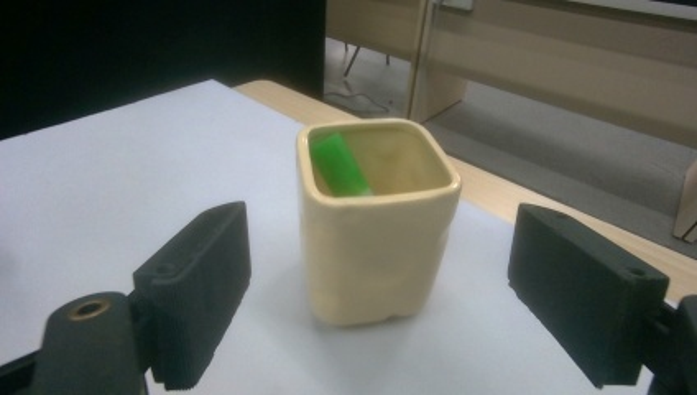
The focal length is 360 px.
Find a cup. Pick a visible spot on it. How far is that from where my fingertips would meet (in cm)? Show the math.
Where the fingertips would meet: pixel (376, 218), depth ≈ 11.2 cm
Cup: pixel (378, 229), depth ≈ 17.9 cm
Ahead = object depth − fingertip depth = 17.9 − 11.2 = 6.7 cm
Right of the fingertips ≈ 0.7 cm
Down from the fingertips ≈ 1.0 cm
Distance = √(ahead² + right² + down²) = √(6.7² + 0.7² + 1.0²) = 6.8 cm
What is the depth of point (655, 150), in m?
1.802
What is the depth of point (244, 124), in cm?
45.1
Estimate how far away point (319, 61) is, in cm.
106.6
